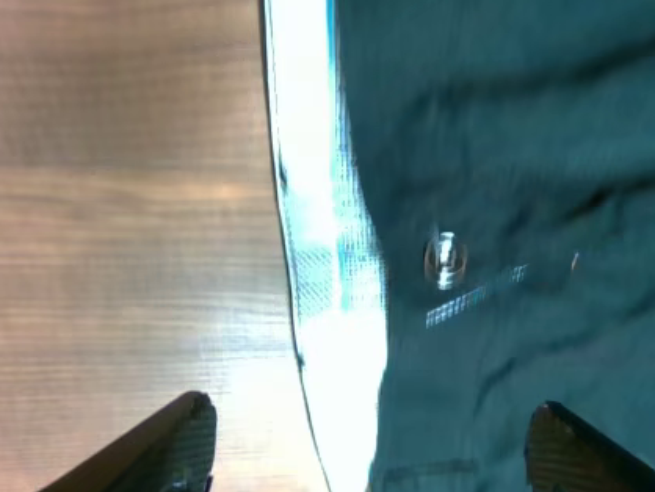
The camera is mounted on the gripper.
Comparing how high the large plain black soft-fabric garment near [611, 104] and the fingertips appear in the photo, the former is higher.
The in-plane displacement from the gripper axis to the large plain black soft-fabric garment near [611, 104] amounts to 8.5 cm to the right and 3.6 cm up.
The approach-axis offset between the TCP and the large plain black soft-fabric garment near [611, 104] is 11.2 cm.
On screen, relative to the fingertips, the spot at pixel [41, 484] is lower.
